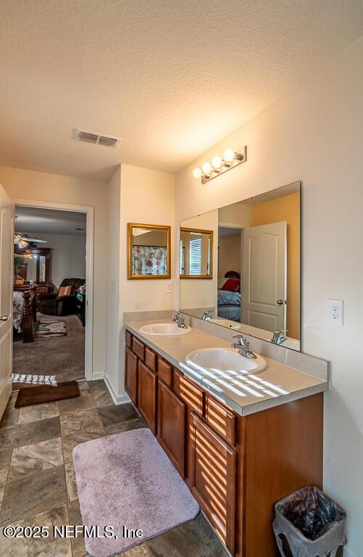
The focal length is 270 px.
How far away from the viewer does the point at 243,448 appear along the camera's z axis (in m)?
1.14

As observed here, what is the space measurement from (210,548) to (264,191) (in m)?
2.04

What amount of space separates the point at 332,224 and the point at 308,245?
0.56 ft

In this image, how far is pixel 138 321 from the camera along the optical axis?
2.80m

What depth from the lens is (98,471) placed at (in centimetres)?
186

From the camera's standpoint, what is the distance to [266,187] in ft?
5.90

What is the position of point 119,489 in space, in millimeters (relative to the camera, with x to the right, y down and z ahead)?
(-394, 1335, 1704)

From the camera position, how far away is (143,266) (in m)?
2.87

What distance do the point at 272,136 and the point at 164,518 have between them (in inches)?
93.6

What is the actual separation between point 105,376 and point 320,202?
3.02m

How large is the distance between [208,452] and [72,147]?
2.56 m

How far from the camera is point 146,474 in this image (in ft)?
6.04

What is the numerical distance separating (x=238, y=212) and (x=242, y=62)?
917 mm

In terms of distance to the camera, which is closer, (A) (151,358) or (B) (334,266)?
(B) (334,266)

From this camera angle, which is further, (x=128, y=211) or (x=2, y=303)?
(x=128, y=211)

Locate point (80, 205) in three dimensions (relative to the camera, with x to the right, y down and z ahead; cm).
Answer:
(-122, -88, 325)

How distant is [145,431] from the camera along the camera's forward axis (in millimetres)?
2330

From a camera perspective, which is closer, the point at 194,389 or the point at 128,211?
the point at 194,389

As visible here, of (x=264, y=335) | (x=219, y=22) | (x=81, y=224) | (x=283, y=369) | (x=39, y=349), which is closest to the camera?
(x=219, y=22)

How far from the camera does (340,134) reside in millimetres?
1338

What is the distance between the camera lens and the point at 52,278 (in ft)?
28.8

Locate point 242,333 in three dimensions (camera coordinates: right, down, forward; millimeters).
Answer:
(455, 409, 2014)

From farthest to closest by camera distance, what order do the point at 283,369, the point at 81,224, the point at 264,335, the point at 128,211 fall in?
1. the point at 81,224
2. the point at 128,211
3. the point at 264,335
4. the point at 283,369
